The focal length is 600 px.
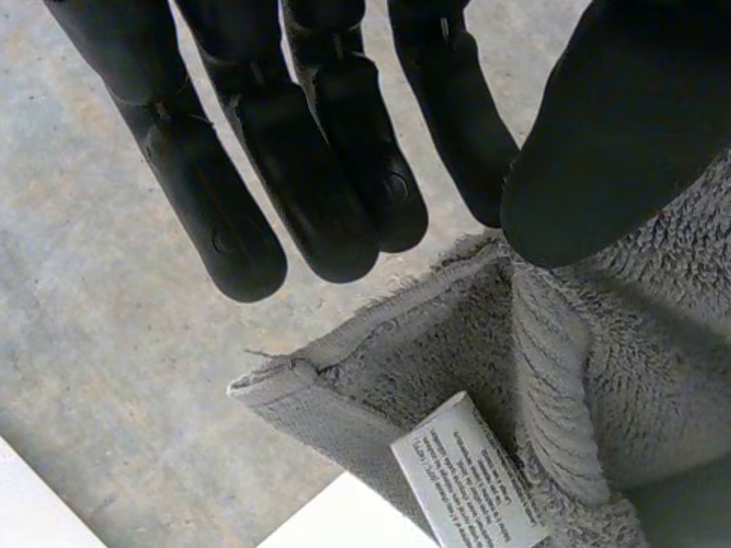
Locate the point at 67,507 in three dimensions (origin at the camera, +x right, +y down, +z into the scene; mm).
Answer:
(-290, 229, 592)

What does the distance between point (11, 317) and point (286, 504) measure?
0.33m

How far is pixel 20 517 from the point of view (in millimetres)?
543

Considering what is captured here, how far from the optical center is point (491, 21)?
2.043 ft

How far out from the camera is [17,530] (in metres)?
0.53

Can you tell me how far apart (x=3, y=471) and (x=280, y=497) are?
0.26 metres

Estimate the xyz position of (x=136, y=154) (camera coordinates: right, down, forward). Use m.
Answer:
(-0.225, -0.118, 0.602)

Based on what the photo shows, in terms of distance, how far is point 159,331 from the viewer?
0.61 meters

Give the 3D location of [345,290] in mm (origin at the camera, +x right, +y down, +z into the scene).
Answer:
(-20, 17, 620)

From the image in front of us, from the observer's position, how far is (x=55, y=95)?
596 millimetres

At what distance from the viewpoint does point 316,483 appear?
0.62 m

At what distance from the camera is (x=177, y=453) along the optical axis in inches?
24.17

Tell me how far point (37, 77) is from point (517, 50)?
0.48 meters

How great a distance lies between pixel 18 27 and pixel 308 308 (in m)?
0.39

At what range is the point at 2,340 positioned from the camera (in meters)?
0.60

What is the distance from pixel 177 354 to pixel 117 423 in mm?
92

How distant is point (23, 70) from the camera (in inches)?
23.37

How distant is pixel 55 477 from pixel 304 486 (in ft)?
0.81
